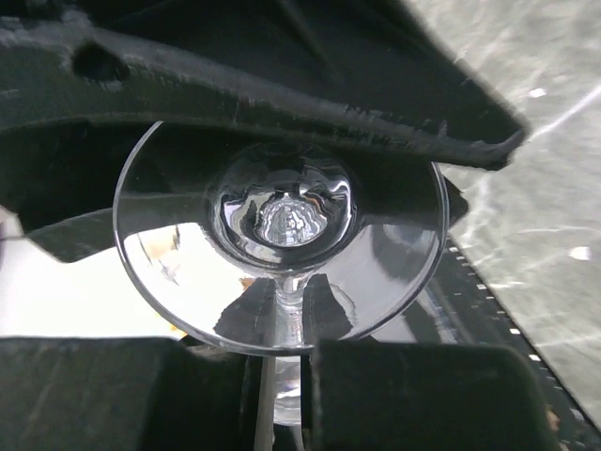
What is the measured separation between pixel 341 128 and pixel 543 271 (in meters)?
0.236

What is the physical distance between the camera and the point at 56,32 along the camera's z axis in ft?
0.199

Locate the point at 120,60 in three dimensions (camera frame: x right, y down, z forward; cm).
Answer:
(-3.3, -2.9, 6.5)

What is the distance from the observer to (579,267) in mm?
223

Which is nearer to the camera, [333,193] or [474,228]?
[333,193]

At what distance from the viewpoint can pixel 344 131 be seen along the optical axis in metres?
0.071

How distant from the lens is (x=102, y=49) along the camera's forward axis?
63mm

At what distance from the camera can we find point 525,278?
25.9 cm

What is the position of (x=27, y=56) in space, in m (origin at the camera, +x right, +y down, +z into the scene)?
(-0.048, -0.028, 0.062)

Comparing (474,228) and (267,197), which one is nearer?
(267,197)

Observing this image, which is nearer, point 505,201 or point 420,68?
point 420,68

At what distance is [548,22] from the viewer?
9.08 inches

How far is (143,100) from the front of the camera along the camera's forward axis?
0.071m

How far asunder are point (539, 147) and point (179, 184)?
0.779ft

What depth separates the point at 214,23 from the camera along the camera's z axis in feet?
0.235

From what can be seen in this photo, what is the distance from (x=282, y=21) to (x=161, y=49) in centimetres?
2.5

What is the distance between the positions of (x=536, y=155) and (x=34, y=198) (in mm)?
273
